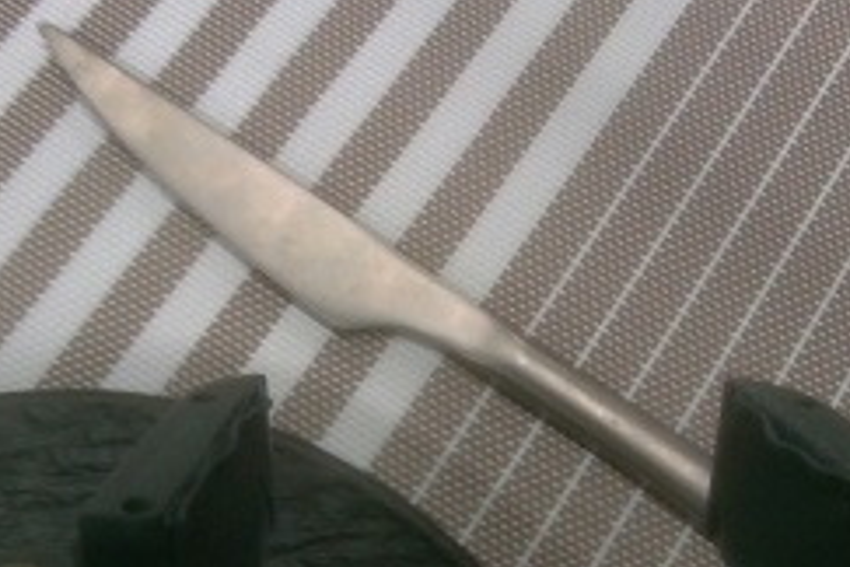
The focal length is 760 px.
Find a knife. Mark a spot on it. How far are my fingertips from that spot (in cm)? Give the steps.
Where the fingertips would meet: at (482, 415), depth: about 11.2 cm
Knife: at (355, 281), depth: about 16.3 cm
Ahead = object depth - fingertip depth = 16.3 - 11.2 = 5.1 cm
Right of the fingertips: about -2.3 cm
Down from the fingertips: about -2.6 cm
Straight-line distance = sqrt(ahead^2 + right^2 + down^2) = sqrt(5.1^2 + (-2.3)^2 + (-2.6)^2) = 6.2 cm
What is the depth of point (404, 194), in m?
0.17
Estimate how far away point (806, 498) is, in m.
0.08
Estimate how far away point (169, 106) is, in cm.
16.8
